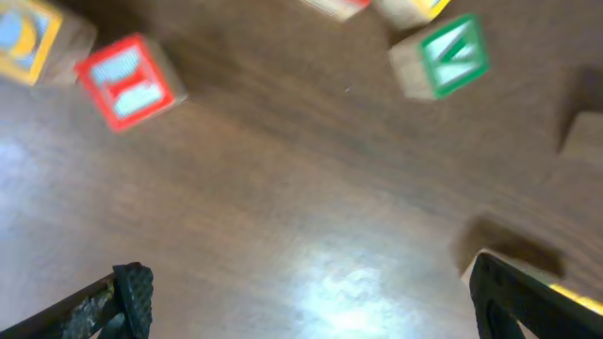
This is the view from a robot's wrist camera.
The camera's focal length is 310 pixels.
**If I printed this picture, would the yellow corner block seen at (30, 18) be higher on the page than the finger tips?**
yes

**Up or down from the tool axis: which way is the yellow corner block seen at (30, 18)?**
up

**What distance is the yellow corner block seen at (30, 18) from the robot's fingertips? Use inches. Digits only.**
5.4

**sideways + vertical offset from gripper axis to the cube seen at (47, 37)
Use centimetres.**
left by 9.8, then up by 6.7

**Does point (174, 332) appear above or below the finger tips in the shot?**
below

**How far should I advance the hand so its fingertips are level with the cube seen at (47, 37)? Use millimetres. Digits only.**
57

